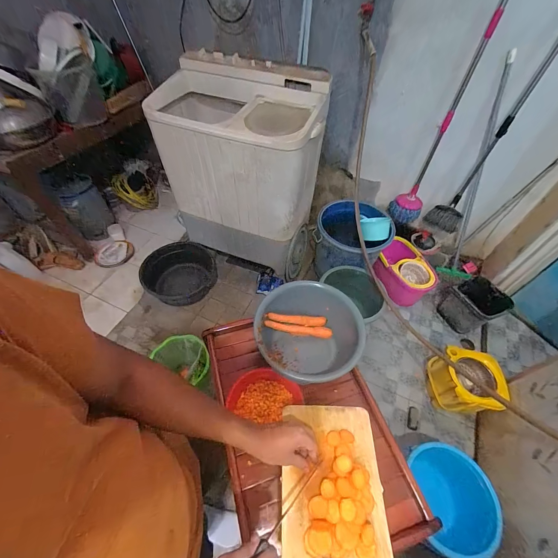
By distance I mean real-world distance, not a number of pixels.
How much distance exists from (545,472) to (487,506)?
8.46 inches

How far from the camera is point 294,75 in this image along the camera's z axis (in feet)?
3.794

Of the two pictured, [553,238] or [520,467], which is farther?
[553,238]

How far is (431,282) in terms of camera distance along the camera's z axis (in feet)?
5.241

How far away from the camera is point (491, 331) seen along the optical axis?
150.6 cm

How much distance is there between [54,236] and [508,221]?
8.918ft

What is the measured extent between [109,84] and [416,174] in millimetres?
1840

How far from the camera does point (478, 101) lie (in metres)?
1.344

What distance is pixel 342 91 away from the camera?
1.658 m

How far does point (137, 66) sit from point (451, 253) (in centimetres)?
226.5

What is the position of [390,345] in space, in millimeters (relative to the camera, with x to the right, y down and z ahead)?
(624, 375, 1521)

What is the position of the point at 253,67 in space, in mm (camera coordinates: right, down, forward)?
(-105, -885, 1138)

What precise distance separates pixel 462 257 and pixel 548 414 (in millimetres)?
1225

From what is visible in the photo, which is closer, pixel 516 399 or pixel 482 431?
pixel 516 399

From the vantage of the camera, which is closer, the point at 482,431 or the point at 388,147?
the point at 482,431

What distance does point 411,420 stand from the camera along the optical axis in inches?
51.81

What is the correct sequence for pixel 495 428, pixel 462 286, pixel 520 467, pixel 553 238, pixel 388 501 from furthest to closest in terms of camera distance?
1. pixel 462 286
2. pixel 553 238
3. pixel 495 428
4. pixel 520 467
5. pixel 388 501

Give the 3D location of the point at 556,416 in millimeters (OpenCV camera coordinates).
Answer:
(926, 459, 909)

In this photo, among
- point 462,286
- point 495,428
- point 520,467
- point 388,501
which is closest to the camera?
point 388,501

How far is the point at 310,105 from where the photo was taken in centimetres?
121.8

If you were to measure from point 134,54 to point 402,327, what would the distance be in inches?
85.29

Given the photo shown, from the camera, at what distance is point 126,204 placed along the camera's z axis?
6.457 feet

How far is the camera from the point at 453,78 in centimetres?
138.8
